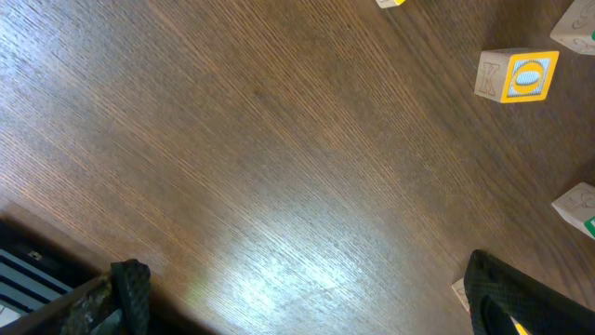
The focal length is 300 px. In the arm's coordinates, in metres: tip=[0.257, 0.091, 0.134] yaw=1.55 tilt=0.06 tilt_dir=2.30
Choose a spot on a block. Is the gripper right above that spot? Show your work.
Block: at (515, 71)
Going straight down, the gripper lands at: (288, 134)
Gap right in the picture ≈ 0.141 m
Gap up in the picture ≈ 0.051 m
Picture right, in the arm's axes = (cos(yaw), sin(yaw)) = (cos(1.55), sin(1.55)) = (0.021, 1.000)
Picture up, in the arm's axes = (-sin(yaw), cos(yaw)) = (-1.000, 0.021)
Move = gap right * picture right + gap up * picture up = 0.141 * (0.021, 1.000) + 0.051 * (-1.000, 0.021) = (-0.048, 0.142) m
New position = tip + move = (0.257, 0.091) + (-0.048, 0.142) = (0.209, 0.233) m
Distance to move = sqrt((-0.048)^2 + 0.142^2) = 0.150 m
Lined up (within 0.02 m)? 0.150 >= 0.02, so no
